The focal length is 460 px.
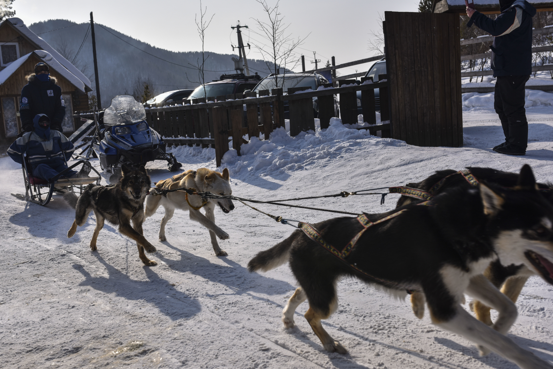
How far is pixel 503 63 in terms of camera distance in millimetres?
7047

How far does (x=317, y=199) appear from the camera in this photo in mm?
7409

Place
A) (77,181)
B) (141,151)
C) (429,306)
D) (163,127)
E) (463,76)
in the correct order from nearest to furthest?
(429,306) → (77,181) → (141,151) → (163,127) → (463,76)

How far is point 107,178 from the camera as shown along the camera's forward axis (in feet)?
37.8

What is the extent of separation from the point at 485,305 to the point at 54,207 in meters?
8.09

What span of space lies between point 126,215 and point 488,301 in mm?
4339

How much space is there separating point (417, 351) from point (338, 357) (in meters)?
0.54

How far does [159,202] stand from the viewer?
6483mm

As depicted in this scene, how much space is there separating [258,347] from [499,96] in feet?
20.6

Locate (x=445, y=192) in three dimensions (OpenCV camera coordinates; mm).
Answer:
(989, 47, 2662)

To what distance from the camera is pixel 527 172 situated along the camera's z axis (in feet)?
8.04

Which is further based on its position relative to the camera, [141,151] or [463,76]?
[463,76]

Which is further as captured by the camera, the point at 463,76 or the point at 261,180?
the point at 463,76

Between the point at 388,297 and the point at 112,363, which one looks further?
the point at 388,297

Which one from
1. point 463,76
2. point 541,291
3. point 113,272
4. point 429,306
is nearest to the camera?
point 429,306

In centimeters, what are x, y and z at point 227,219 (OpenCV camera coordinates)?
(-78, 55, 724)

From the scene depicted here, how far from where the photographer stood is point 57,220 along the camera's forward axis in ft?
25.5

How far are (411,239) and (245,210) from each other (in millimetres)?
5214

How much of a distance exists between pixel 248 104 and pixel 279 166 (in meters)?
2.88

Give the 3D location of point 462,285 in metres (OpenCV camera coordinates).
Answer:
(1.02, 0.55, 2.50)

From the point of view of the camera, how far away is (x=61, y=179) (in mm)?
8672

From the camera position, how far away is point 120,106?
447 inches

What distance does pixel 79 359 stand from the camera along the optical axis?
10.4ft
